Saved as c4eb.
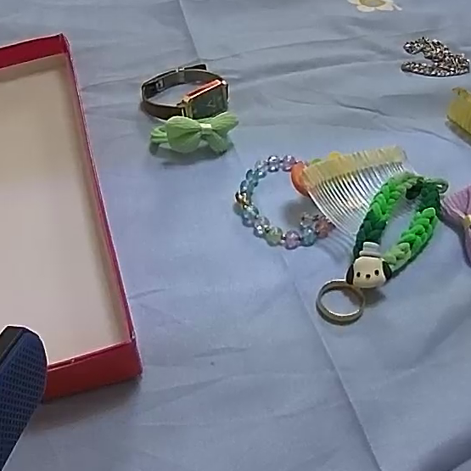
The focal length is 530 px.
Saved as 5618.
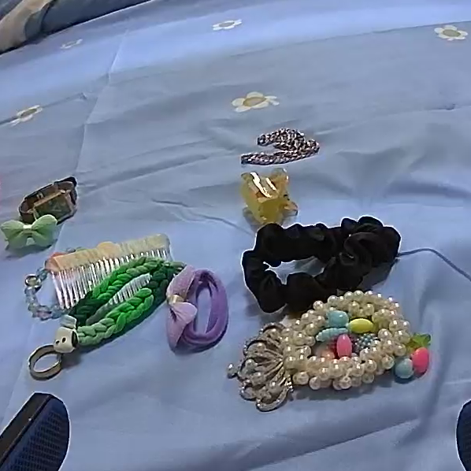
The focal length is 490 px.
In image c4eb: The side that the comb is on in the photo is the right.
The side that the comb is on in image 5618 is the left.
